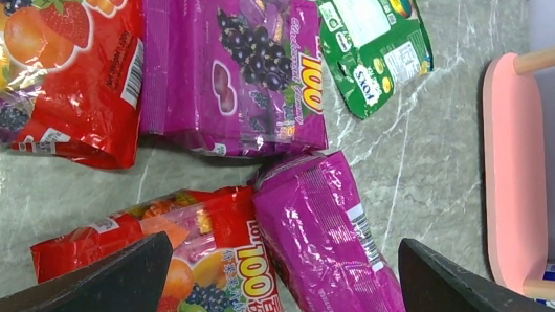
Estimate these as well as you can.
Q1. Horizontal direction for moving the green candy bag @ (x=375, y=41) to the back red bag @ (x=53, y=47)? (left/right)
A1. Left

Q2. Against the green candy bag @ (x=375, y=41) as a reference, what is the depth of the back red bag @ (x=53, y=47) relative to the camera? Answer farther or closer.
A2. Closer

